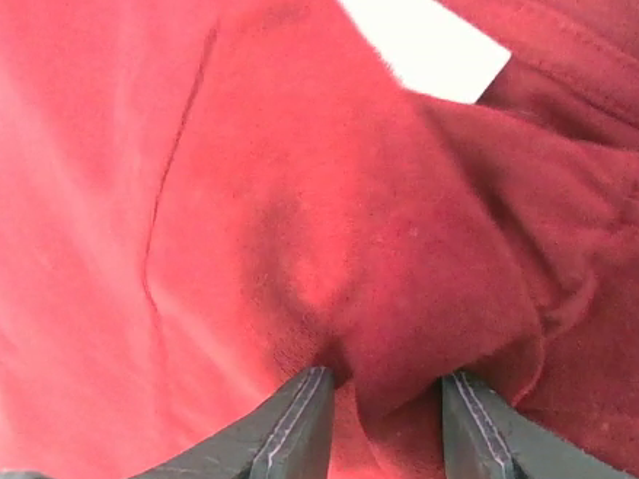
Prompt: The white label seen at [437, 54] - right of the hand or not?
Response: yes

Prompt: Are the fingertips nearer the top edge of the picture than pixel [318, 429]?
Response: Yes.

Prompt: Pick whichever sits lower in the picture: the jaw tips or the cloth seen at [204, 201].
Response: The jaw tips are lower in the picture.

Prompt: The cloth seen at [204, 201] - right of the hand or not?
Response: no

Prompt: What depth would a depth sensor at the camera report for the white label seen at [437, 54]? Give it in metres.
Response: It's roughly 0.122 m from the lens.

